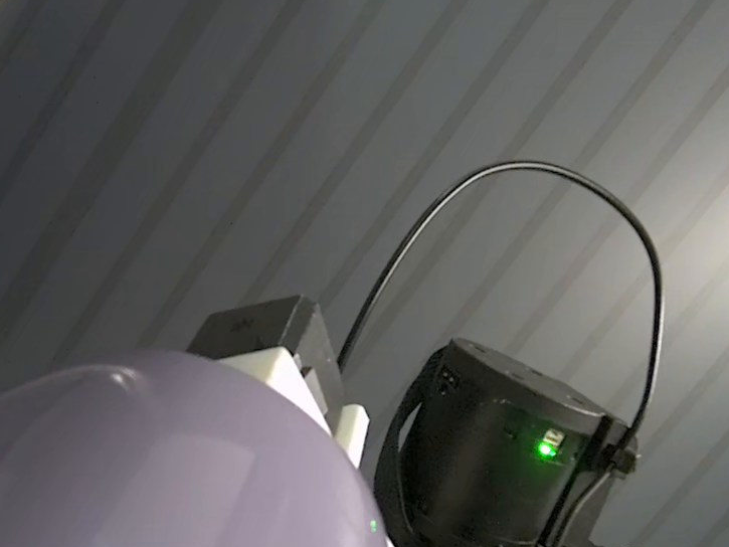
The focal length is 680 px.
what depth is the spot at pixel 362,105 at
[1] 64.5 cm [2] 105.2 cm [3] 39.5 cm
1
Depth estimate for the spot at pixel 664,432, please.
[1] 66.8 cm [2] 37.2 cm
1
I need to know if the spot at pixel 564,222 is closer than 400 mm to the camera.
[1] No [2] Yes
1
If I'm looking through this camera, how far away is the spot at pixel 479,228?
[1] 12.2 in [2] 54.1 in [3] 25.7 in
3
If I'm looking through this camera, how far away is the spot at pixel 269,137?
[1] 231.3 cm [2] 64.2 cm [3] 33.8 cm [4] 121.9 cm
2
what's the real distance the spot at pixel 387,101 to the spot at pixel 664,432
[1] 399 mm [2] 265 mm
1
